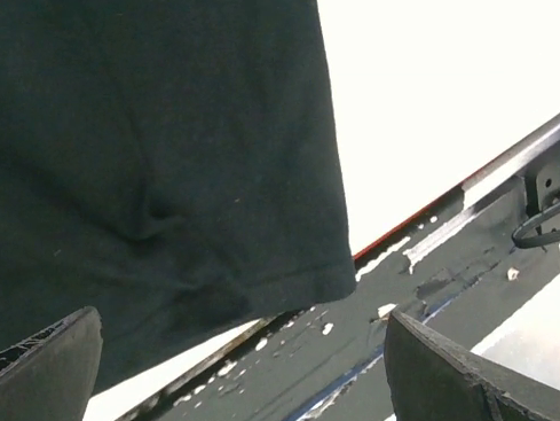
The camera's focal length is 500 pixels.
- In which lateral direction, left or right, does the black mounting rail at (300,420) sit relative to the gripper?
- Right
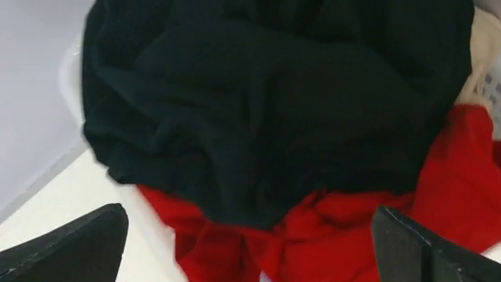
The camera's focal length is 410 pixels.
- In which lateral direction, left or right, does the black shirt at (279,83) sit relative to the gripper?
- Right
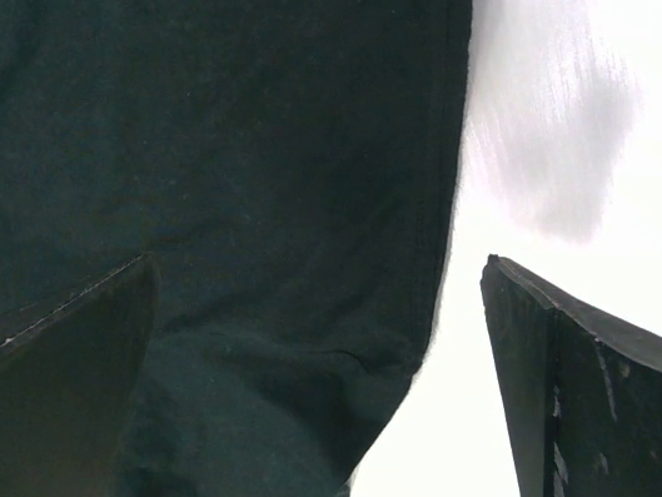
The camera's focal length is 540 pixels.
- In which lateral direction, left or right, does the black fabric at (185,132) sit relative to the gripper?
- Left
